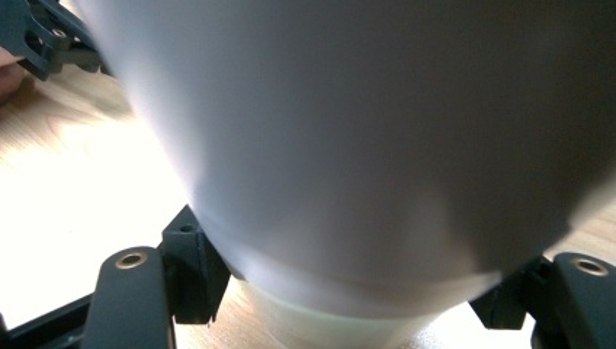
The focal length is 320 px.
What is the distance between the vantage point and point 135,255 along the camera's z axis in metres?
0.068

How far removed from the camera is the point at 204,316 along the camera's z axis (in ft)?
0.251
